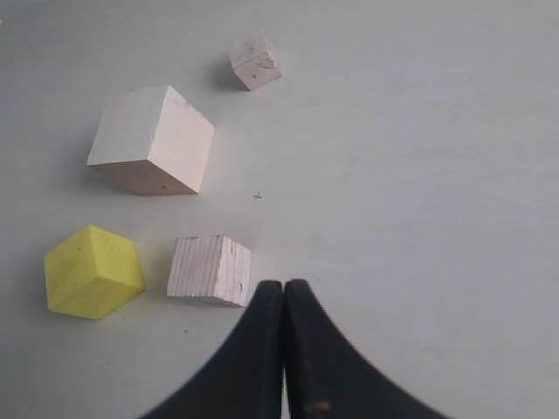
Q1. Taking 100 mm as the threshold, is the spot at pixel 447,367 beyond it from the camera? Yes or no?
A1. yes

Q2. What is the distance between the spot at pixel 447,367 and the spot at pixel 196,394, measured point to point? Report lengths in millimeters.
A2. 262 mm

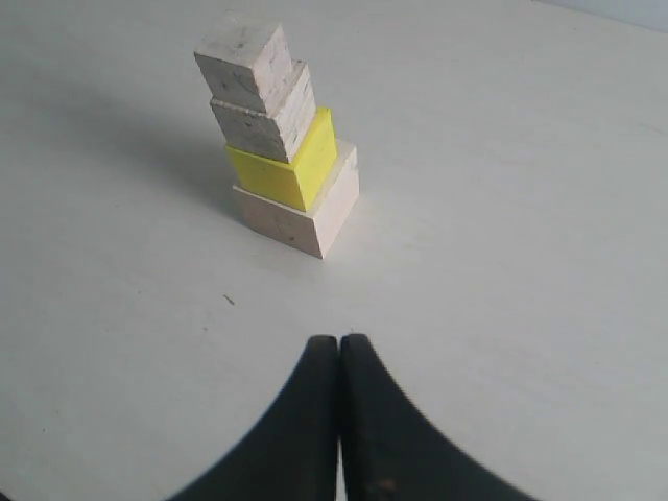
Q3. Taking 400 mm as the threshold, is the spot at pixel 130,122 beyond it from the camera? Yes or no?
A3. yes

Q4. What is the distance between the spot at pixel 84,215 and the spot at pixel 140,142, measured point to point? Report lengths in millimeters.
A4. 100 mm

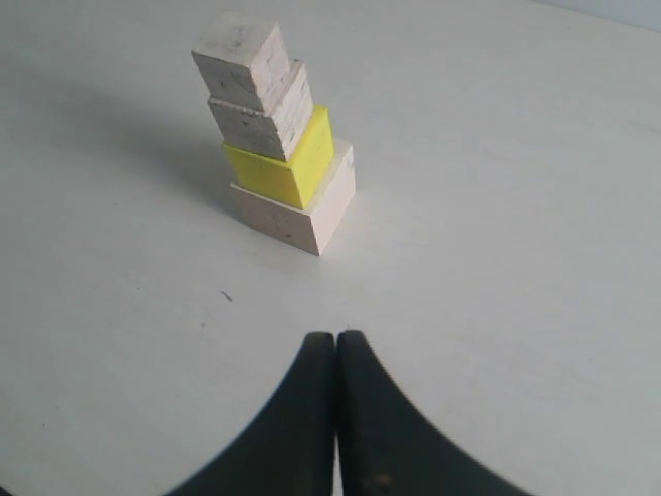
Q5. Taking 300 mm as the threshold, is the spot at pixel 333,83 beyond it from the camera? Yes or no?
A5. yes

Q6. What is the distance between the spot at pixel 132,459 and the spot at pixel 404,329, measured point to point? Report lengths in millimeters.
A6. 244 mm

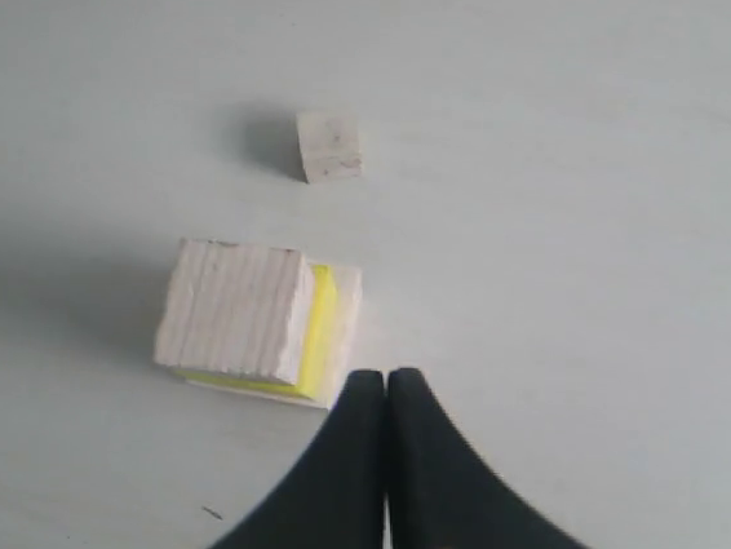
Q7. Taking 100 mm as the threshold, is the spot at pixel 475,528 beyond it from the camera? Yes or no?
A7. no

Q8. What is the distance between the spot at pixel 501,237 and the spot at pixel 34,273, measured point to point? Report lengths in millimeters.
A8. 324 mm

